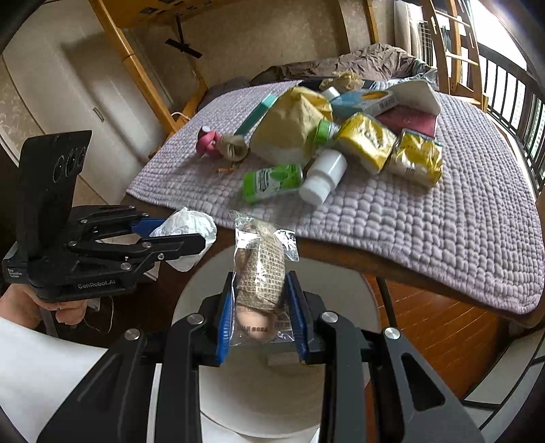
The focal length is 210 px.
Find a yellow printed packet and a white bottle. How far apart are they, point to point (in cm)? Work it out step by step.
Yellow printed packet: pixel (417, 156), depth: about 17.2 cm
White bottle: pixel (324, 174), depth: about 18.3 cm
Offset across the image: about 11.3 cm
Depth offset = 18.3 - 17.2 = 1.1 cm
Total distance = sqrt(offset across the image^2 + depth offset^2) = sqrt(11.3^2 + 1.1^2) = 11.4 cm
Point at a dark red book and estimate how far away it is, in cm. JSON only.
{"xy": [400, 117], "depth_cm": 21.1}
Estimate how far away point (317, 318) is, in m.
0.08
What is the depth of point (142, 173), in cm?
37.1
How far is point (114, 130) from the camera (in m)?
1.11
